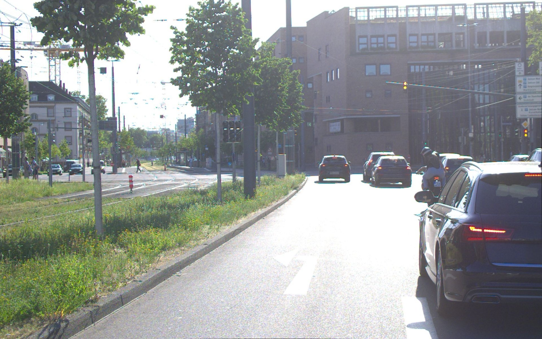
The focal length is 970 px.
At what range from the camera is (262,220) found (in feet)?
68.3

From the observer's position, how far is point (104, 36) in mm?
13317

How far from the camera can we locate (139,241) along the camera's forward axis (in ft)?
48.3

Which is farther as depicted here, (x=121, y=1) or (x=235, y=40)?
(x=235, y=40)

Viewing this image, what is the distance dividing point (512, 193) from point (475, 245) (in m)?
0.54

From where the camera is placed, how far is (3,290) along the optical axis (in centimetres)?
966

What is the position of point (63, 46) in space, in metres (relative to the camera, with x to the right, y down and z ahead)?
(-2.90, -1.67, 13.64)

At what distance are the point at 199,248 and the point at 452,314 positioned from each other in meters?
6.65

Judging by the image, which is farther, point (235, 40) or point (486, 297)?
point (235, 40)

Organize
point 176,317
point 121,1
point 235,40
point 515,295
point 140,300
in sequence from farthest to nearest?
point 235,40 → point 121,1 → point 140,300 → point 176,317 → point 515,295

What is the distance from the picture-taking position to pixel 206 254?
1379 cm

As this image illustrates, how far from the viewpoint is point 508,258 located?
7.72 meters

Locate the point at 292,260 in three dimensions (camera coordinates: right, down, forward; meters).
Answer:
(0.34, 1.36, 14.01)

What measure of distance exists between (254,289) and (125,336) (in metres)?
3.11

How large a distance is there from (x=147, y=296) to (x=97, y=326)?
1.77 metres

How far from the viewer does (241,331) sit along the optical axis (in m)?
8.39

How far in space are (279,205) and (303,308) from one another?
659 inches

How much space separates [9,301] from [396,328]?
3589 mm

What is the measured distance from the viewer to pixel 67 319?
810 cm

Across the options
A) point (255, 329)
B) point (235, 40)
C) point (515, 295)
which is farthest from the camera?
point (235, 40)

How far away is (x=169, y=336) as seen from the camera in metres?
8.17

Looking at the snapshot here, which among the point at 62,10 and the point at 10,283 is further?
the point at 62,10

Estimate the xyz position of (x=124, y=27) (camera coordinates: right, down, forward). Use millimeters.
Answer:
(-2056, -1964, 13780)
